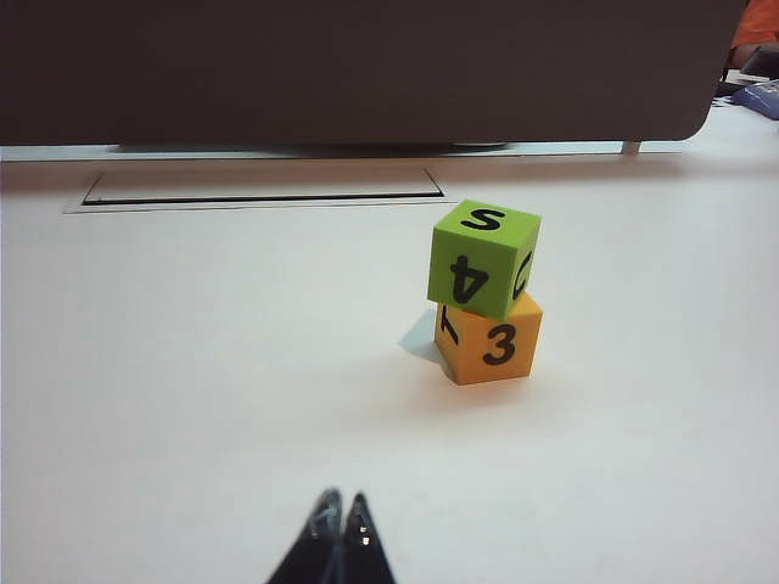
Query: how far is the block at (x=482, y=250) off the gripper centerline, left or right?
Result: 5.4cm right
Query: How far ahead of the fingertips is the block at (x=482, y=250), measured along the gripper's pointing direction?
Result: 21.9cm
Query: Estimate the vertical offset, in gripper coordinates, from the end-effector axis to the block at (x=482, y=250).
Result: 5.0cm down
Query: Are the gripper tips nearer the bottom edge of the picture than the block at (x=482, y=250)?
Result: yes
